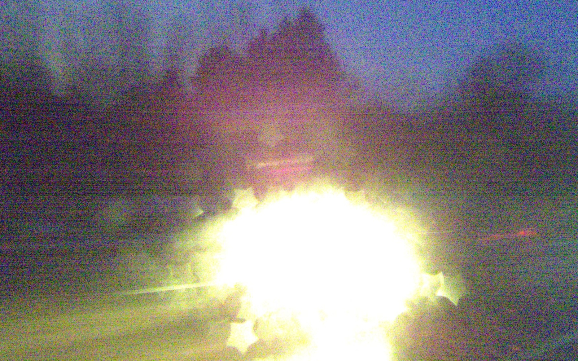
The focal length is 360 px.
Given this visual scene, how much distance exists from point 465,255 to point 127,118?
47.6 ft

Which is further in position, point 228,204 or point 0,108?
point 0,108

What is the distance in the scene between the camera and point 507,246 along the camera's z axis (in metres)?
5.60

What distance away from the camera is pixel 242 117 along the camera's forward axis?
1808 centimetres

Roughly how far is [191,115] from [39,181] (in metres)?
8.57

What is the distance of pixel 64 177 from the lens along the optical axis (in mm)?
12940

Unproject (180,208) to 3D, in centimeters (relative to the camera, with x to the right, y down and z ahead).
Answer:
(-405, 103, 1341)

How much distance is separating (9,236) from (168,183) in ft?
18.1

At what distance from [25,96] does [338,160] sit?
1464cm

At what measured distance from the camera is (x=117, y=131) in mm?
14860

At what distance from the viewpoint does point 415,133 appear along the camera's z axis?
21.5m

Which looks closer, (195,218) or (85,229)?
(85,229)

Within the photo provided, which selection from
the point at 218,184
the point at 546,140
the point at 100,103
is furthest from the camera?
the point at 546,140

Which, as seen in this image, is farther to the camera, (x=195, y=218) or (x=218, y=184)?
(x=218, y=184)

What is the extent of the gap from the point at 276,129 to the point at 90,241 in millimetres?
12131

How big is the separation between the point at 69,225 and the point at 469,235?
11025 millimetres

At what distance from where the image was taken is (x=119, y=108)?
15.7m

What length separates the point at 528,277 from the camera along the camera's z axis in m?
6.02

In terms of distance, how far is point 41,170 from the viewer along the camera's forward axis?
1249cm

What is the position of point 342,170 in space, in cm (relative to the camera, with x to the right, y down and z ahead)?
(285, -49, 1865)

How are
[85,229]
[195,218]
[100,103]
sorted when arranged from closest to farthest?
1. [85,229]
2. [195,218]
3. [100,103]

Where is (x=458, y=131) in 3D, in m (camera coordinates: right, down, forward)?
(10.48, -2.95, 21.84)

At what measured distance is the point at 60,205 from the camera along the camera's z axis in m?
11.9
